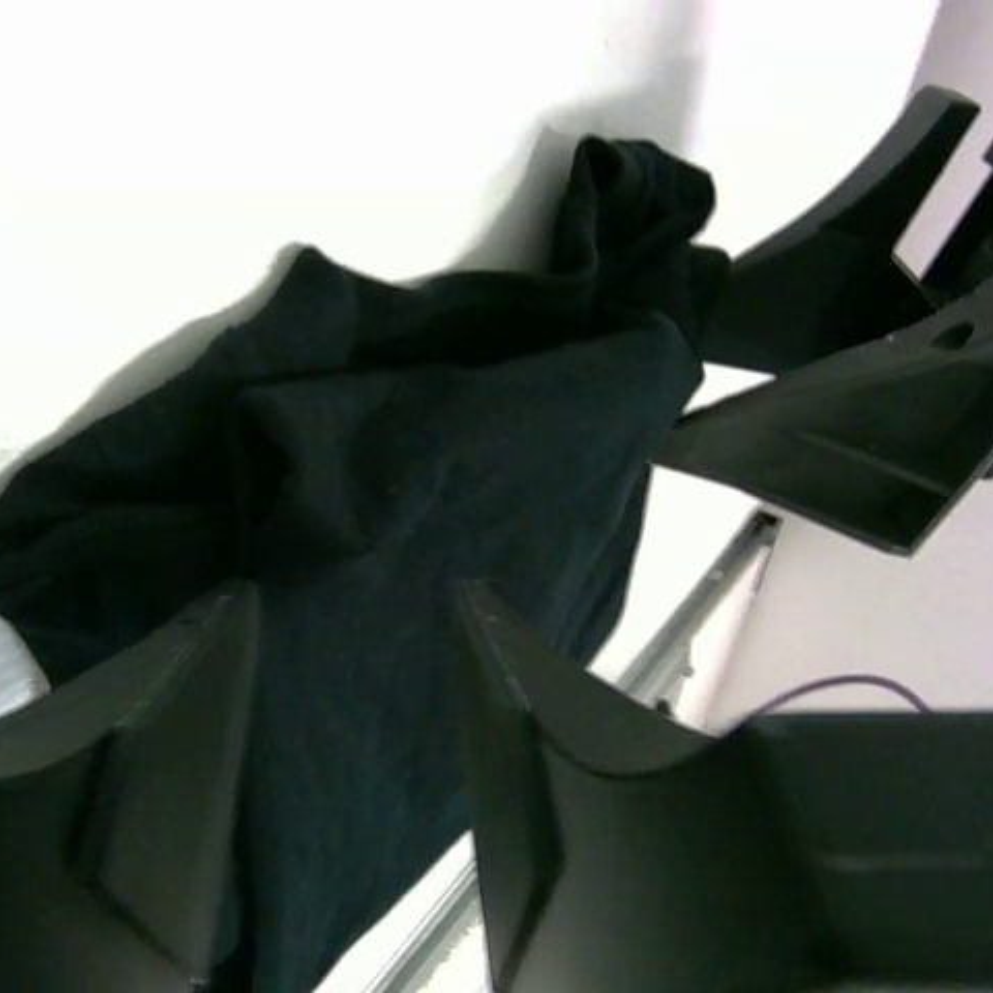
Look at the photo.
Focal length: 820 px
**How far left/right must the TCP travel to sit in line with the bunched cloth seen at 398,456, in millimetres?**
Right by 10 millimetres.

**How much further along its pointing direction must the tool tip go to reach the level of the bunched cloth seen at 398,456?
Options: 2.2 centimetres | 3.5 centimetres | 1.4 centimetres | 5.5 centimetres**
3.5 centimetres

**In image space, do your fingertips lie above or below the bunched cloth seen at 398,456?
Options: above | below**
below

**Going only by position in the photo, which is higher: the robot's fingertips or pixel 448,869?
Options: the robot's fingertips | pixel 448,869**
the robot's fingertips

